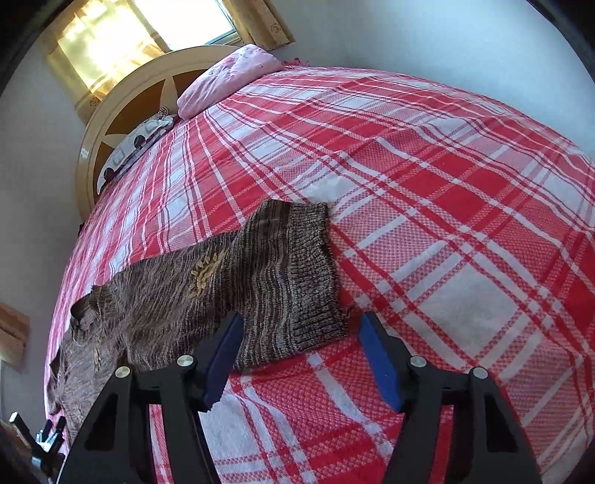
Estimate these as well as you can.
| measured depth of the spot at (409,181) | 16.9 cm |
| the spot at (222,318) depth estimate | 15.5 cm |
| camera-to-spot at (247,364) distance | 12.5 cm |
| distance from camera to the spot at (440,277) | 11.3 cm |
| depth diff the spot at (402,194) - the spot at (454,207) | 3.0 cm |
| the spot at (246,245) depth estimate | 17.6 cm |
